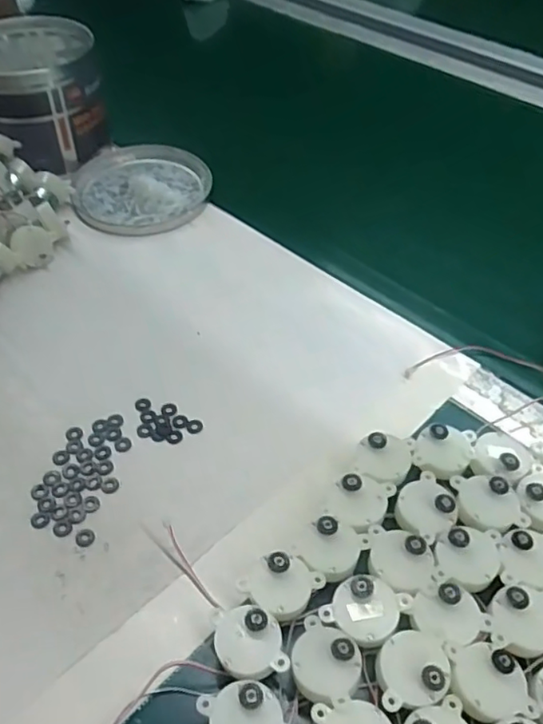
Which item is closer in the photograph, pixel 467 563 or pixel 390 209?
pixel 467 563

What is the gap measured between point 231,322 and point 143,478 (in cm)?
14.9

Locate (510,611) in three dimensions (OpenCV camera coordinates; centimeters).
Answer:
(11.6, 12.2, 29.6)

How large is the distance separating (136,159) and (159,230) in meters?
0.111

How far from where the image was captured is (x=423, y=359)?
0.440m

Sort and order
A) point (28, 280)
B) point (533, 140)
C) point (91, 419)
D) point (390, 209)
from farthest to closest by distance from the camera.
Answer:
1. point (390, 209)
2. point (533, 140)
3. point (28, 280)
4. point (91, 419)

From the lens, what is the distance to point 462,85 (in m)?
0.796

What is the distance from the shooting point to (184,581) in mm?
324

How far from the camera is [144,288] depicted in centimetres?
48.2

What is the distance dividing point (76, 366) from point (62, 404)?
0.034m

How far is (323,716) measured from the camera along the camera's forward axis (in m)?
0.259

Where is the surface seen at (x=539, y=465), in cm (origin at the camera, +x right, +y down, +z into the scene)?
(15.4, 6.0, 35.4)

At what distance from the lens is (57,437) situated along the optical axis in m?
0.379

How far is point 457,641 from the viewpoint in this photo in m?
0.285

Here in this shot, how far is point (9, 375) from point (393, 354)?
0.273m

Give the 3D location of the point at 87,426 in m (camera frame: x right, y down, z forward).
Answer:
(-0.121, 0.042, 0.387)

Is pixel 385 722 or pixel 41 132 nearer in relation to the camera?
pixel 385 722

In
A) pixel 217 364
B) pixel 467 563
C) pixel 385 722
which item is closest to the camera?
pixel 385 722

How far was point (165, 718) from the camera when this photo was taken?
0.923 feet

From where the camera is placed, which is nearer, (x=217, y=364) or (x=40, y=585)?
(x=40, y=585)

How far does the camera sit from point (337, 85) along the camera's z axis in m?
1.026

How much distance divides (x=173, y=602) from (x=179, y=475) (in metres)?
0.081

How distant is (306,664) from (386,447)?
13.2 cm
